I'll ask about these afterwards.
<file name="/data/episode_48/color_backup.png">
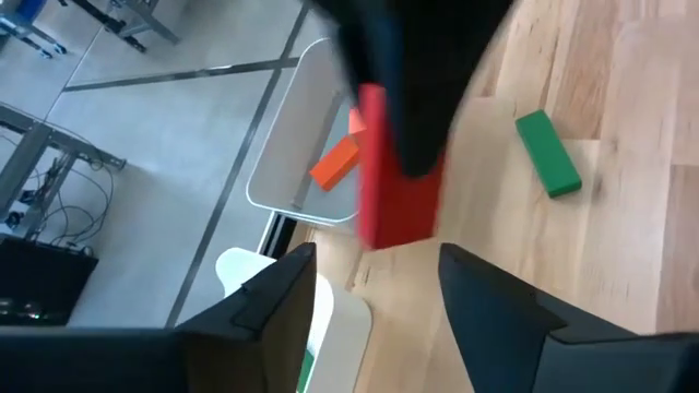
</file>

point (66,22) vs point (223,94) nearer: point (223,94)
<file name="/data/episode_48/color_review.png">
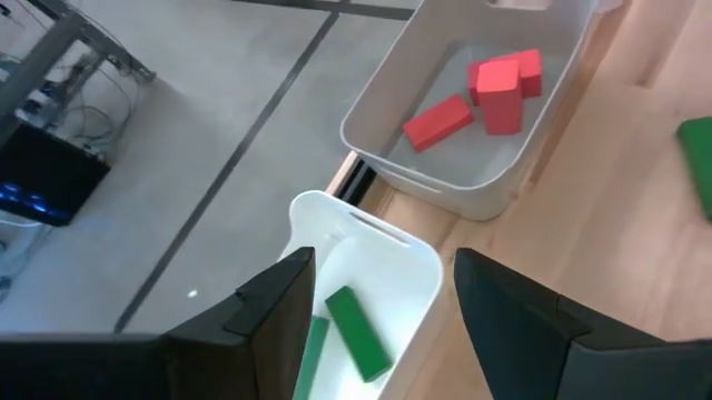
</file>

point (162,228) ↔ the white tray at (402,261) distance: 1.75 m
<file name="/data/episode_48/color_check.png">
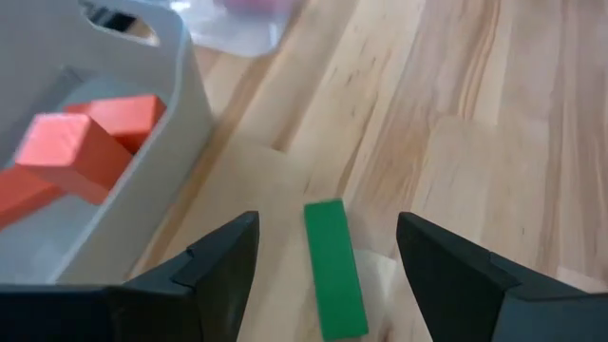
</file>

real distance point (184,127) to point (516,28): 0.28 m
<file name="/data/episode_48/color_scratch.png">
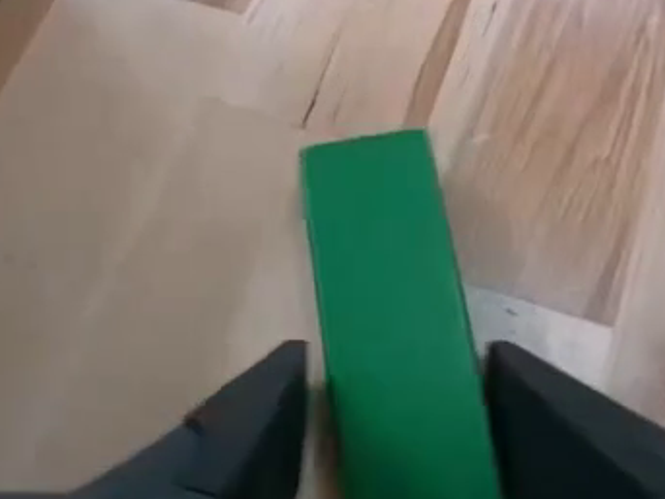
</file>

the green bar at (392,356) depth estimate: 0.10 m
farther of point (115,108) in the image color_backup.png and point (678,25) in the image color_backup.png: point (115,108) in the image color_backup.png
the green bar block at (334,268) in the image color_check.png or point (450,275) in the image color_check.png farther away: the green bar block at (334,268) in the image color_check.png
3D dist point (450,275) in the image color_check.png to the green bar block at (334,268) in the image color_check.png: 0.10 m
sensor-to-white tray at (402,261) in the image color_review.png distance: 0.31 m
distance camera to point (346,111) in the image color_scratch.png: 0.13 m
